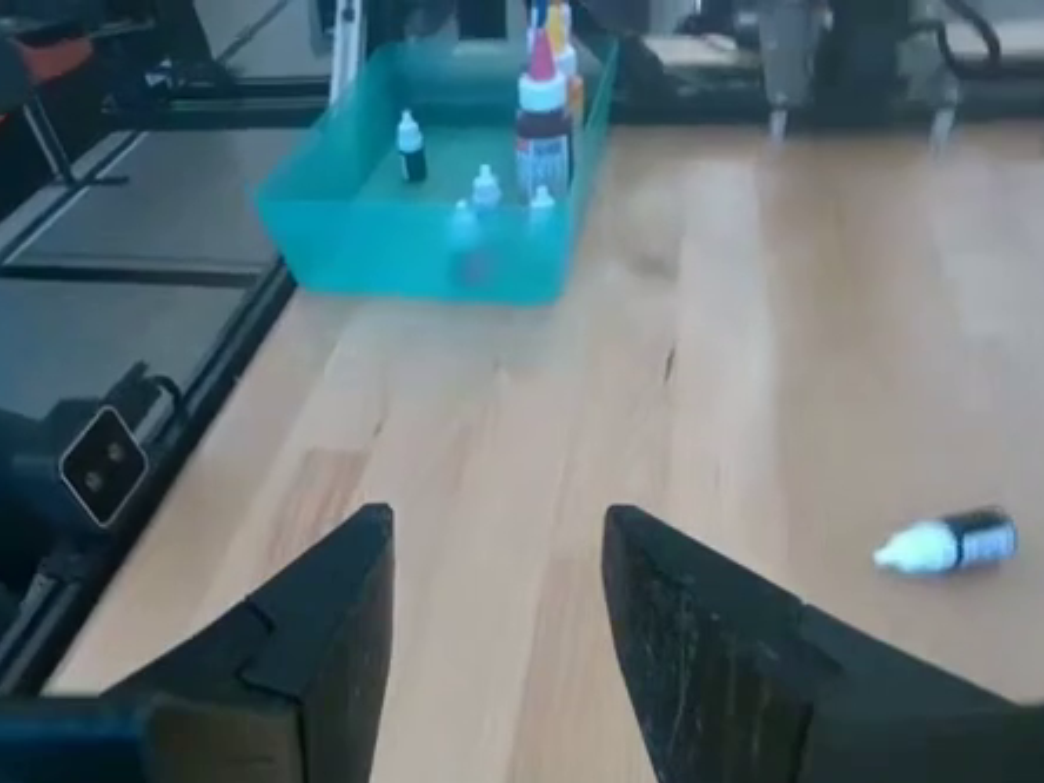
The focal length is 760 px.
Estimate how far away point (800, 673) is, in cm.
6.1
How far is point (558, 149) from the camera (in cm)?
44.8
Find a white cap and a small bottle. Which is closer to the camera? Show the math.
White cap: pixel (407, 132), depth ≈ 54.7 cm
Small bottle: pixel (958, 541), depth ≈ 28.0 cm
Compare the depths: 28.0 < 54.7
Closer: small bottle
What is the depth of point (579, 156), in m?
0.459
